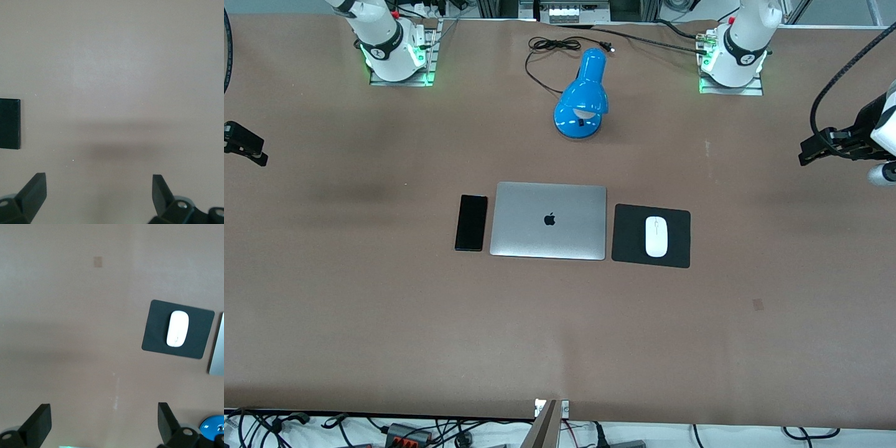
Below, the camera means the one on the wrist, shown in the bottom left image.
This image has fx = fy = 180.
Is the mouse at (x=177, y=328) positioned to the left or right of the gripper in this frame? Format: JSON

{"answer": "right"}

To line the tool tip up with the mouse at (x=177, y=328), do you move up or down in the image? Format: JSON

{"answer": "up"}

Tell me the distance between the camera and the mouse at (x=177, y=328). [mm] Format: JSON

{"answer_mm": 552}

